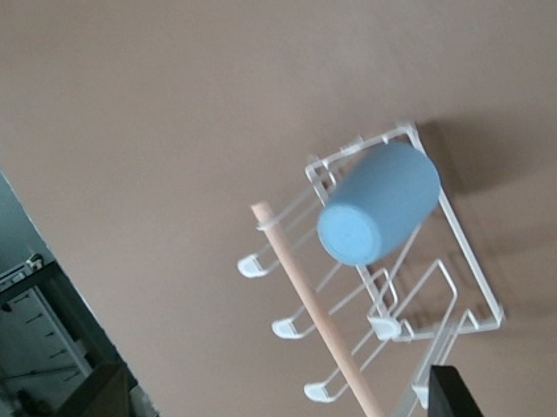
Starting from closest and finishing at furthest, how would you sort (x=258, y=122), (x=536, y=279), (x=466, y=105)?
(x=466, y=105) < (x=536, y=279) < (x=258, y=122)

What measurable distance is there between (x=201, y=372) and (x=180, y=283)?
0.594 ft

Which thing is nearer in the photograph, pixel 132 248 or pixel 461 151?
pixel 461 151

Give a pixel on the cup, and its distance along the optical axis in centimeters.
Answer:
(379, 205), 36.8 centimeters

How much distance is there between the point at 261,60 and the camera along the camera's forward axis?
0.55 metres

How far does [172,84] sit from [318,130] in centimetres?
20.4

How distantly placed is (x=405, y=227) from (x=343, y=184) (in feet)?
0.19

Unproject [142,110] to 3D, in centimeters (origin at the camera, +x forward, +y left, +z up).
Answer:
(68.1, 17.8, 12.9)

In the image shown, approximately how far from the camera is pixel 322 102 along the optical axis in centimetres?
52.9

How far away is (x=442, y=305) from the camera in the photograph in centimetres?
55.6

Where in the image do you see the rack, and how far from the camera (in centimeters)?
(465,277), 52.4 centimeters

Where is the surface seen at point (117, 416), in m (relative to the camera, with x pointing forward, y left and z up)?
(0.147, 0.045, -0.058)

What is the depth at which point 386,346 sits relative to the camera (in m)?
0.63

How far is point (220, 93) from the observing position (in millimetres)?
598

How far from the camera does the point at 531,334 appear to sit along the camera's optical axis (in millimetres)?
512

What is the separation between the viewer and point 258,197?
0.64 metres

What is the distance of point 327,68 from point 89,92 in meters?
0.38

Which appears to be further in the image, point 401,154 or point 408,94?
point 408,94

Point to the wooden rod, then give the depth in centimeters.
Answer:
[326,332], 41.3 centimeters

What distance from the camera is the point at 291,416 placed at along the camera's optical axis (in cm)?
79.8
